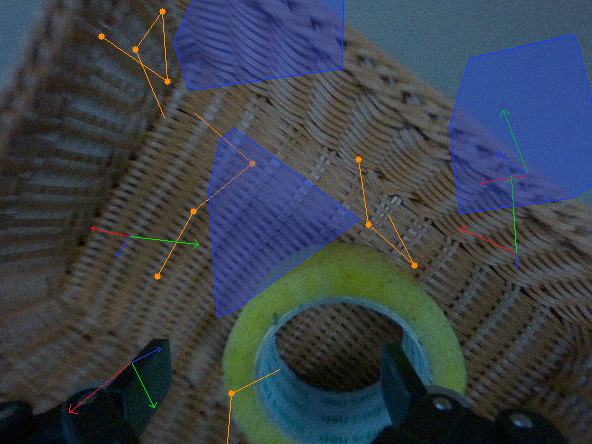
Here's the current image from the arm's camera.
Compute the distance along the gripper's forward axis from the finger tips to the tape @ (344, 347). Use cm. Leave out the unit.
5.1
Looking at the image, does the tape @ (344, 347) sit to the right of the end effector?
Yes.
